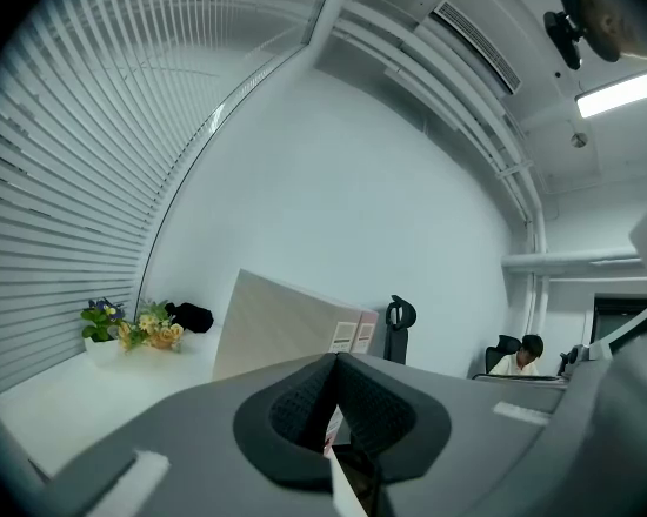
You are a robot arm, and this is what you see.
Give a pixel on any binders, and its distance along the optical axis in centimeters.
280,323, 20 centimetres

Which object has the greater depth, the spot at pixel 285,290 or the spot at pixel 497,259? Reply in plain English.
For the spot at pixel 285,290 versus the spot at pixel 497,259, the deeper object is the spot at pixel 497,259.

